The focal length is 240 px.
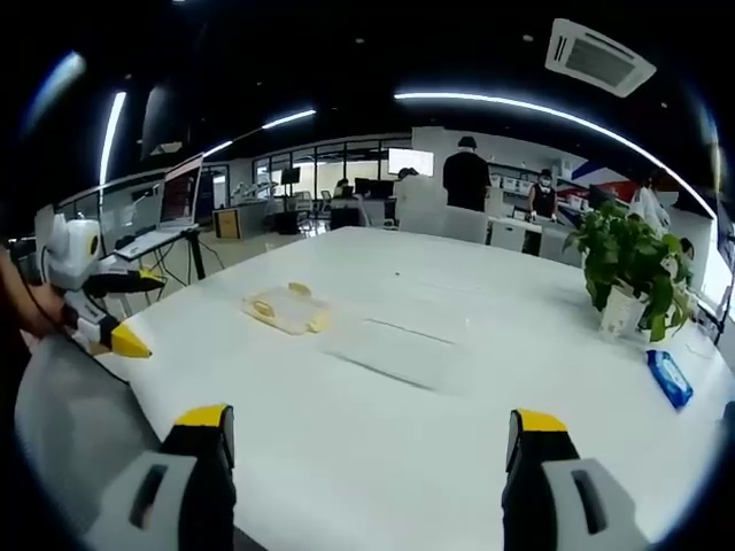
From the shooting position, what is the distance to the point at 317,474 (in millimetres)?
170

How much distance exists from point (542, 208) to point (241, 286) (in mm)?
4175

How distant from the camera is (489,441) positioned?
0.643 feet

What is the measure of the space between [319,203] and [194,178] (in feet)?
16.598

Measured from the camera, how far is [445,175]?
7.020 ft

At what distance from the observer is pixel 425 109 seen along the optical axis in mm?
3664

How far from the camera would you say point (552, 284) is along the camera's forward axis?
24.13 inches

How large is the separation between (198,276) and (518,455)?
1.056 metres

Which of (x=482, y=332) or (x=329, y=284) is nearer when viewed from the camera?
(x=482, y=332)

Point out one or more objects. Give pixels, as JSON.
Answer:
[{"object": "blue packet", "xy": [668, 378]}, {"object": "potted plant", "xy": [629, 266]}]

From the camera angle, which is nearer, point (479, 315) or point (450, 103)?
point (479, 315)

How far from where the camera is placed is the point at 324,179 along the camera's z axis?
207.79 inches

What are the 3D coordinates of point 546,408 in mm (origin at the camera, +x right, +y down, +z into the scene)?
(224, 142, 221)

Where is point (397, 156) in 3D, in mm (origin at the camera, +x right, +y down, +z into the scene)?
(357, -1724, 2626)

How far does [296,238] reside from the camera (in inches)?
174.23

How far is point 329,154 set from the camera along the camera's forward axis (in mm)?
5005

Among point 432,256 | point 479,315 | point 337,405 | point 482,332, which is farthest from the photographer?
point 432,256

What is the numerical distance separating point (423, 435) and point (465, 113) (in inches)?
203.31
